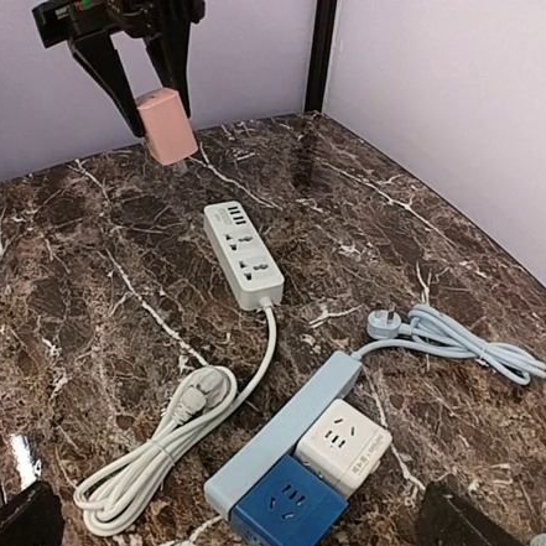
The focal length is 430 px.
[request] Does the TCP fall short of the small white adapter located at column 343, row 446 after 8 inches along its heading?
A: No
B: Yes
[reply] A: No
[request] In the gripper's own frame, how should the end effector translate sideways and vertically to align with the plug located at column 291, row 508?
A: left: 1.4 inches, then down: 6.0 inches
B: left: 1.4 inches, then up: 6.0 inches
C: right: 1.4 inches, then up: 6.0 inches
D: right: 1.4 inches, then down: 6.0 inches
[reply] D: right: 1.4 inches, then down: 6.0 inches
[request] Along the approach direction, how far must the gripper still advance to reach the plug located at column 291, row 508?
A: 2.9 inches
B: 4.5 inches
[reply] B: 4.5 inches
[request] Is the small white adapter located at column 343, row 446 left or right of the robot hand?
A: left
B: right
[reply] B: right
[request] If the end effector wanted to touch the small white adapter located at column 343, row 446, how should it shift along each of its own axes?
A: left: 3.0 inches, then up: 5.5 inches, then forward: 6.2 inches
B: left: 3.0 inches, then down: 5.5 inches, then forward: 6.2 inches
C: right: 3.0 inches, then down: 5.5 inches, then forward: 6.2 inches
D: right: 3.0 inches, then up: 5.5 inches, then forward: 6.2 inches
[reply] C: right: 3.0 inches, then down: 5.5 inches, then forward: 6.2 inches
